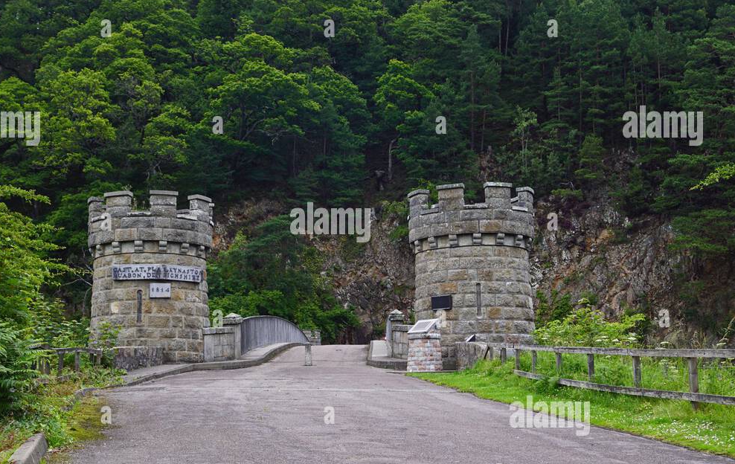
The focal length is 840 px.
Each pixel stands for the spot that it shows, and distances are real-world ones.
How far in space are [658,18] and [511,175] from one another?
44.1 feet

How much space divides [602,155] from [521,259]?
26936 mm

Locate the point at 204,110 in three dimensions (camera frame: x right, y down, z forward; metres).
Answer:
(-9.70, -7.26, 49.93)

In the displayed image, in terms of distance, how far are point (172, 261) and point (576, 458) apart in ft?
61.6

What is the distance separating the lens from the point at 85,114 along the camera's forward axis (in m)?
44.9

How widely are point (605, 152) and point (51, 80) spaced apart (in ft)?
107

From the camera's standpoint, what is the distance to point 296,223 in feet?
155

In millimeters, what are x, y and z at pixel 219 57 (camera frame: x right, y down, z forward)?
(-9355, -10985, 52842)

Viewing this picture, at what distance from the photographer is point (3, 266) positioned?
13.0m

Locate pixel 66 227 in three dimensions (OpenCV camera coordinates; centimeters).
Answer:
(-1624, -27, 4466)

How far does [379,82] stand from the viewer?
5535cm

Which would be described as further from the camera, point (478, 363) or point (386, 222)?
point (386, 222)

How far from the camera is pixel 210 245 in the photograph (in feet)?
87.2

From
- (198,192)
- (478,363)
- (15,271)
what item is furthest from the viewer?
(198,192)

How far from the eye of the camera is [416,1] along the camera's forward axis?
6309 centimetres

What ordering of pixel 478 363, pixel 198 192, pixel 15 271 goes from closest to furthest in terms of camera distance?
pixel 15 271, pixel 478 363, pixel 198 192

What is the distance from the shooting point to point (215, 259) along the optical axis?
47387 millimetres

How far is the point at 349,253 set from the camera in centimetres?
5205

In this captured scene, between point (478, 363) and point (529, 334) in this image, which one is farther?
point (529, 334)

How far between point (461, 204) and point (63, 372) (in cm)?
1393

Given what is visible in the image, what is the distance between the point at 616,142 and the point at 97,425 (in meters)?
46.0

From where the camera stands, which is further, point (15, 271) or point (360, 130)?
point (360, 130)

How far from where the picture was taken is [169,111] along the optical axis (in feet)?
156
